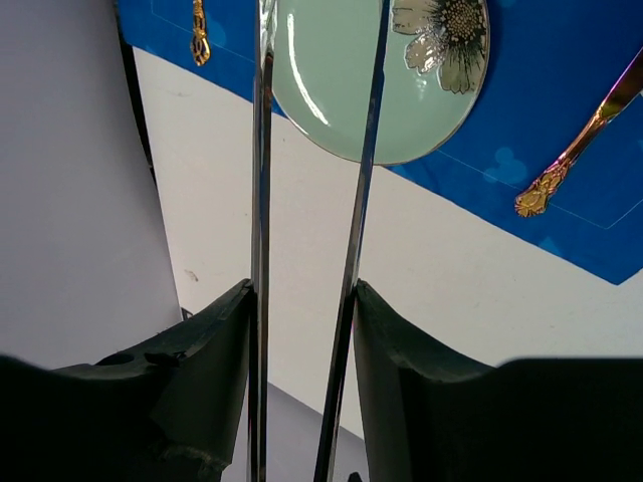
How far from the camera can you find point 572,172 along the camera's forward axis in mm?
313

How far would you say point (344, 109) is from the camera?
1.205 ft

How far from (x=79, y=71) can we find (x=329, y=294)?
41.9cm

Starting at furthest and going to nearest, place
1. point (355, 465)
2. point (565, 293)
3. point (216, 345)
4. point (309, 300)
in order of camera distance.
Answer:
point (355, 465) > point (309, 300) > point (565, 293) > point (216, 345)

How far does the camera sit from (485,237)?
1.286 ft

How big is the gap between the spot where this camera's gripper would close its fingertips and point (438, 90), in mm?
240

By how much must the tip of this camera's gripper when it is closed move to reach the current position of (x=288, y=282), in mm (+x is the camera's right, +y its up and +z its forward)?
(-45, -39, 461)

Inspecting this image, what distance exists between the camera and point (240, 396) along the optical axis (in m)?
0.118

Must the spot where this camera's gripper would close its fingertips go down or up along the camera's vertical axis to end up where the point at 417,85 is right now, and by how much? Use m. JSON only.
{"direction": "up", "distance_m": 0.149}

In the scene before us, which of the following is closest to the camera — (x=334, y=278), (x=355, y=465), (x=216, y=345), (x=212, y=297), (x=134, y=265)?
(x=216, y=345)

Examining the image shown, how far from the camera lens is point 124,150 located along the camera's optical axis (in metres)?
0.563

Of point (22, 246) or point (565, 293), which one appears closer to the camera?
point (565, 293)

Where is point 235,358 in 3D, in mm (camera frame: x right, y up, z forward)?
(-24, -32, 111)

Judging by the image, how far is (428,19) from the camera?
0.947 feet

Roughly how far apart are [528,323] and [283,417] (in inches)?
25.67

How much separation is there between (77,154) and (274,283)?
32.5 centimetres

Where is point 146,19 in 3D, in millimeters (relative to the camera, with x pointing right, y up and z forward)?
(-188, 243, 416)

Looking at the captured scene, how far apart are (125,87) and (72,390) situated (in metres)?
0.573

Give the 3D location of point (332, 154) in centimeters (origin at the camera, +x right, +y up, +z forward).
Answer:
(1.1, 9.9, 41.9)

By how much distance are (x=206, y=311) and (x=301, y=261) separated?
0.452 metres

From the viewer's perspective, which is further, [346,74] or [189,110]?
[189,110]

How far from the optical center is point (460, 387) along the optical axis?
0.043m

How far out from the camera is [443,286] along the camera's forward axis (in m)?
0.462

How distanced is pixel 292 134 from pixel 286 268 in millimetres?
225

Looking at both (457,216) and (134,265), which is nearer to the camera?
(457,216)

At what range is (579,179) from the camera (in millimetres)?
314

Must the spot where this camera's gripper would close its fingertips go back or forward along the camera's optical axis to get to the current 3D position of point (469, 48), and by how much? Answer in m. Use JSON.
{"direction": "forward", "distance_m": 0.132}
